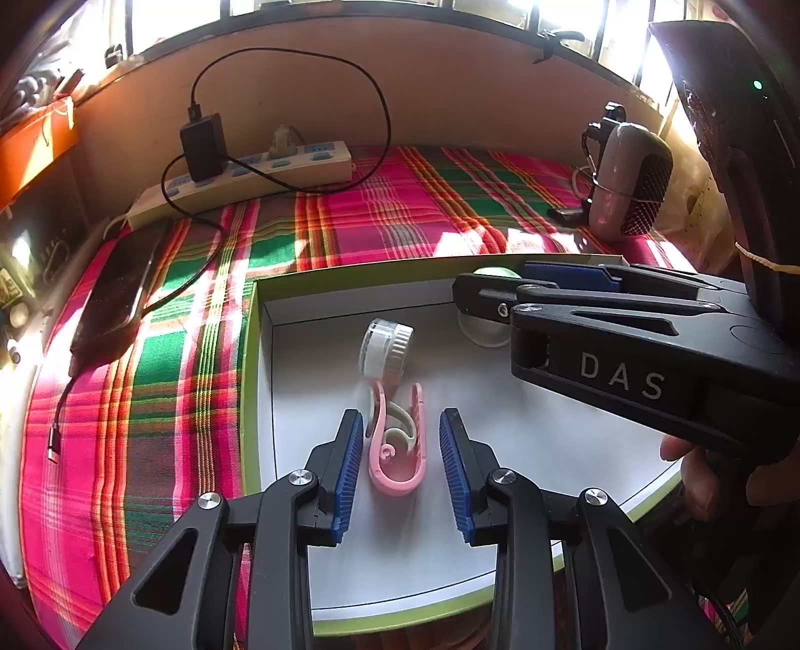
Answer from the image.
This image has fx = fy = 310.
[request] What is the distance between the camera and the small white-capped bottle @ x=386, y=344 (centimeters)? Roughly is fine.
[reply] Roughly 13 centimeters
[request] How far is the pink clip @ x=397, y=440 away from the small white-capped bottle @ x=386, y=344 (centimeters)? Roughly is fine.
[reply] Roughly 4 centimeters
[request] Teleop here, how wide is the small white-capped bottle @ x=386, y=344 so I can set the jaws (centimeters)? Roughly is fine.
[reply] Roughly 2 centimeters
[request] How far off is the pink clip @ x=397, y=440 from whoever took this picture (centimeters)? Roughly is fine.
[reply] Roughly 11 centimeters
